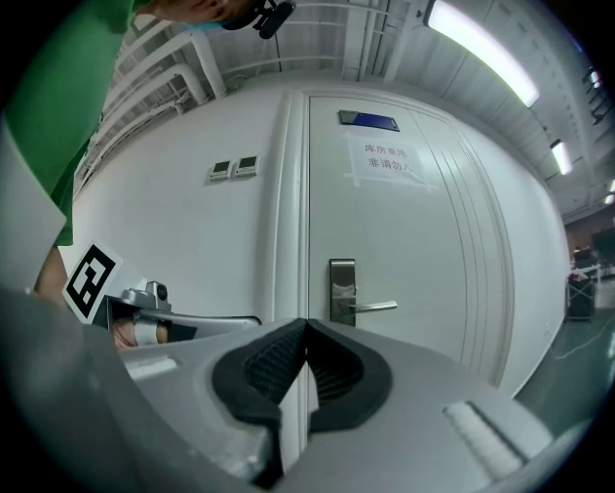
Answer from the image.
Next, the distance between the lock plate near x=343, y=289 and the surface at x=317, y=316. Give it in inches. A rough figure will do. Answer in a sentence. In the real scene, the lock plate near x=343, y=289 and the surface at x=317, y=316 are separated by 4 in, point to point.
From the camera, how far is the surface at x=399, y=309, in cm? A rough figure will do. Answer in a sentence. The depth of the surface at x=399, y=309 is 37 cm.
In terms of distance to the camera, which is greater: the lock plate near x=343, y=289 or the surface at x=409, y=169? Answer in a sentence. Between the surface at x=409, y=169 and the lock plate near x=343, y=289, the one that lies farther from the camera is the surface at x=409, y=169.
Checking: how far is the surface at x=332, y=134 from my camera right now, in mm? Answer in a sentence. From the viewpoint of this photo, the surface at x=332, y=134 is 499 mm away.
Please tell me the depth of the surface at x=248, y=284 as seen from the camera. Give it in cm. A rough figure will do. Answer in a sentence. Along the camera's viewing axis, the surface at x=248, y=284 is 39 cm out.
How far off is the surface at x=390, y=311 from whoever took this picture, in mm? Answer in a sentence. In camera coordinates, the surface at x=390, y=311 has a depth of 366 mm.
